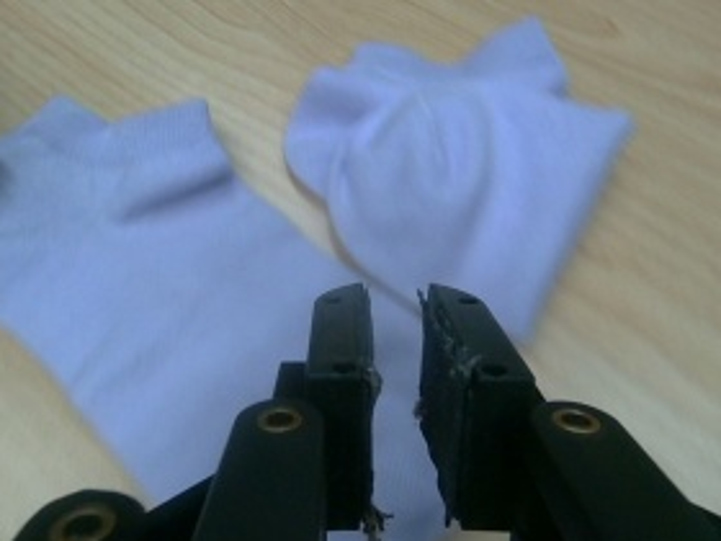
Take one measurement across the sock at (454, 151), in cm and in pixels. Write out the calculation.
Physical span ~ 9.8 cm
Opposite edges: (311, 81), (586, 216)
Span in pixels = sqrt((586 - 311)**2 + (216 - 81)**2) = 306 px
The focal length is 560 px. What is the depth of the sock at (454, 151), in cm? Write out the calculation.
Depth = focal length * physical span / span in pixels = 560 * 9.8 / 306 = 17.9 cm
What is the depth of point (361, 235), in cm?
16.8
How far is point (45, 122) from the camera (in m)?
0.185
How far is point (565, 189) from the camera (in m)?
0.166
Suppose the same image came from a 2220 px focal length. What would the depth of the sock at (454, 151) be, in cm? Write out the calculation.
Depth = focal length * physical span / span in pixels = 2220 * 9.8 / 306 = 71.1 cm
